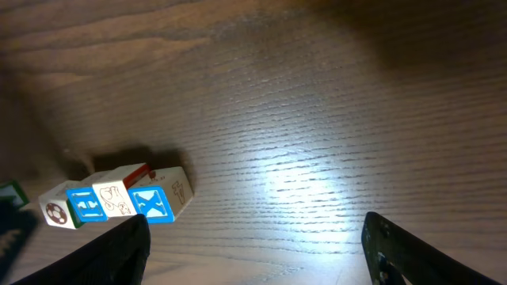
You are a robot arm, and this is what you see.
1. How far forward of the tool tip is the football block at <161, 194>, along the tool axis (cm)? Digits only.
7.0
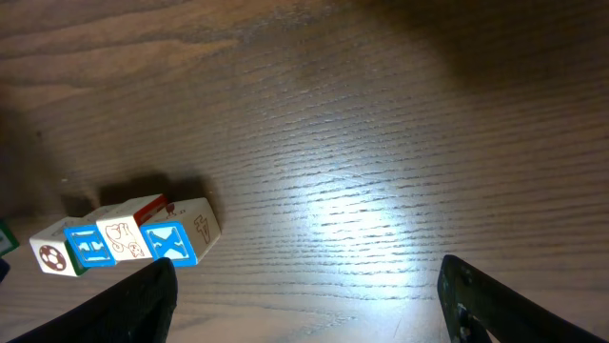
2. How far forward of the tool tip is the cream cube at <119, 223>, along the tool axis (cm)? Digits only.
7.8
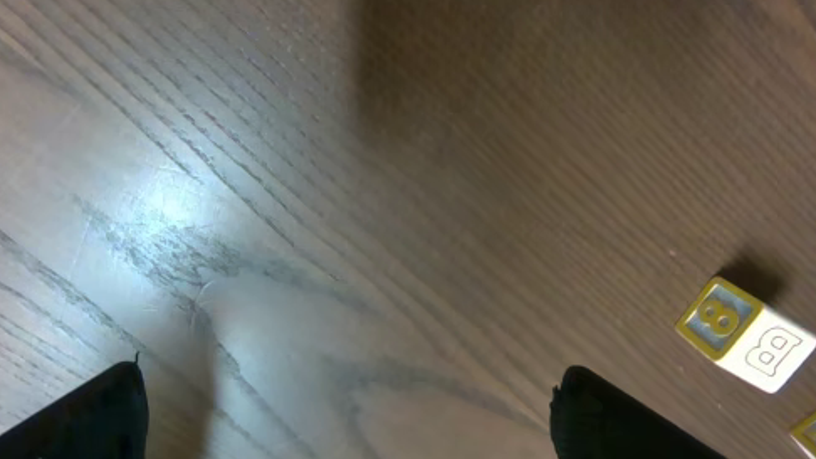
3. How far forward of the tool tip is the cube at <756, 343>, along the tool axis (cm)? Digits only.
9.3
